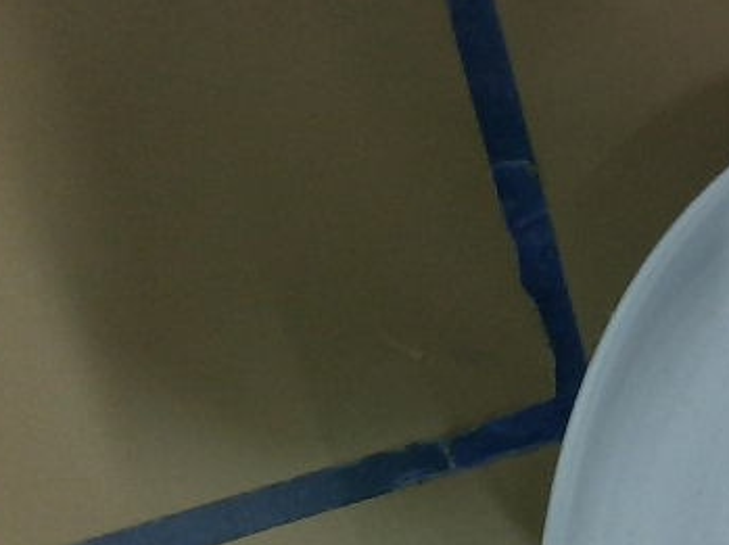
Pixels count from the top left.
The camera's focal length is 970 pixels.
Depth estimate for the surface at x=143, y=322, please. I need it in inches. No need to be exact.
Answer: 8
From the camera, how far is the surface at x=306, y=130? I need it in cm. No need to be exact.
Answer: 21
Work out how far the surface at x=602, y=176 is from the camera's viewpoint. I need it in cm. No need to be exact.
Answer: 21
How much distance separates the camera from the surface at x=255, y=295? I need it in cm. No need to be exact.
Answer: 21
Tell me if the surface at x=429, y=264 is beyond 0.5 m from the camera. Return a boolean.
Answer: False
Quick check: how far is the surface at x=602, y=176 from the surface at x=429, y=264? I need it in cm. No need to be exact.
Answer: 4
